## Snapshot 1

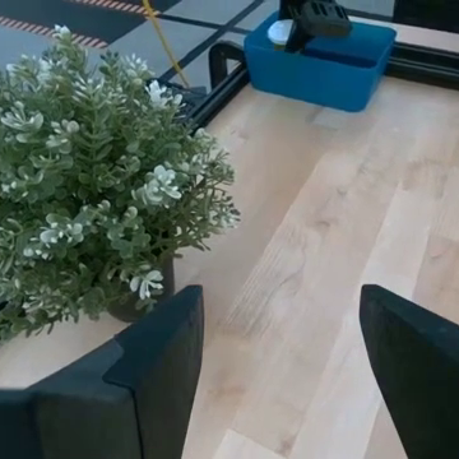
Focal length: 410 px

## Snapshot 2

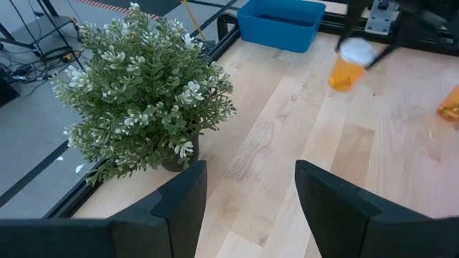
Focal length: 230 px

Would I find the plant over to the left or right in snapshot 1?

left

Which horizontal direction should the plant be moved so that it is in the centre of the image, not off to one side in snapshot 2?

right

